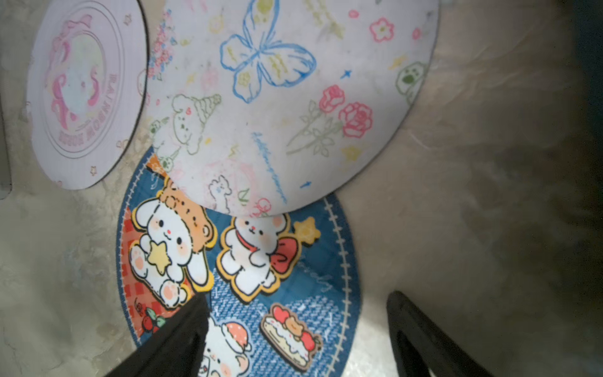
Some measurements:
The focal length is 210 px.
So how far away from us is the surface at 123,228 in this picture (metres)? About 0.165 metres from the camera.
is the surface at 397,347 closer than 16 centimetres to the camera yep
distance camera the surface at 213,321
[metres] Approximately 0.135 metres.
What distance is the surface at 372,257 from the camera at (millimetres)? Roughly 103 millimetres.
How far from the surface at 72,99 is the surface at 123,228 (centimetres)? My estimate is 12.6 centimetres.
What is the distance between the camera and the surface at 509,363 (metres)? 0.085 metres, roughly.
